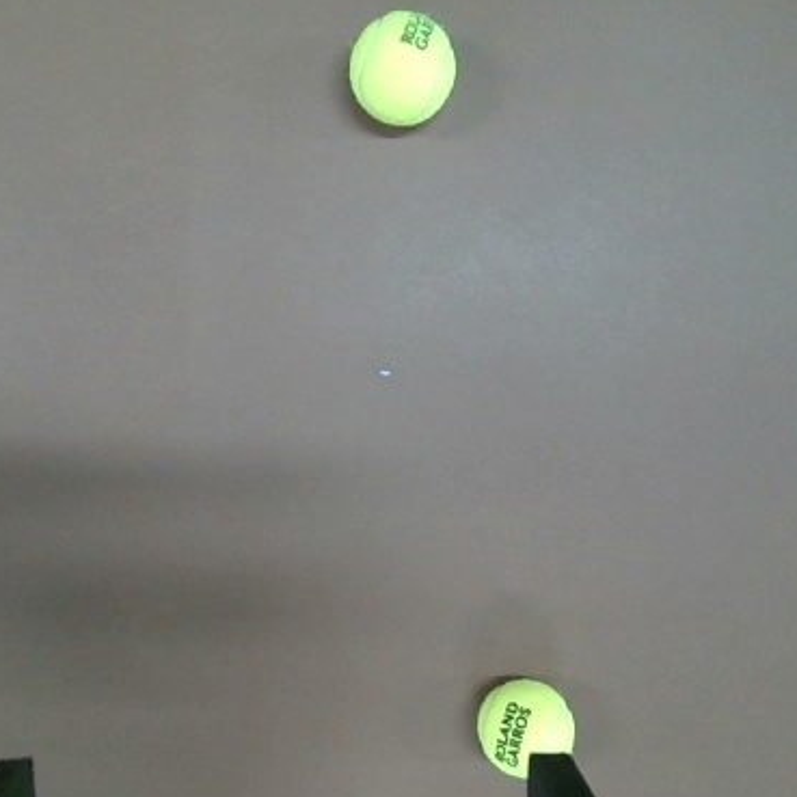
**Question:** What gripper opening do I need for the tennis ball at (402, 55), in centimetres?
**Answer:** around 6.6 cm

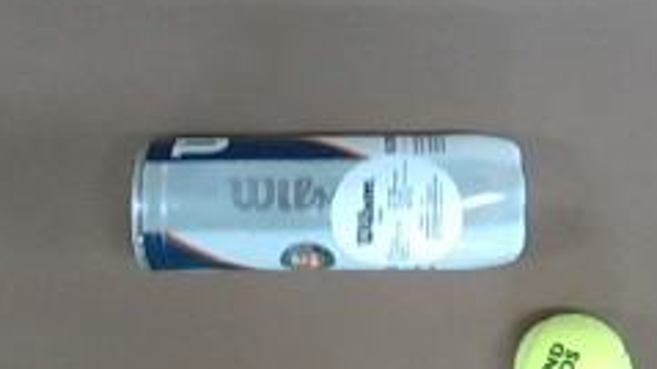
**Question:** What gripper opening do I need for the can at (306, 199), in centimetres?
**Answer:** around 7.2 cm

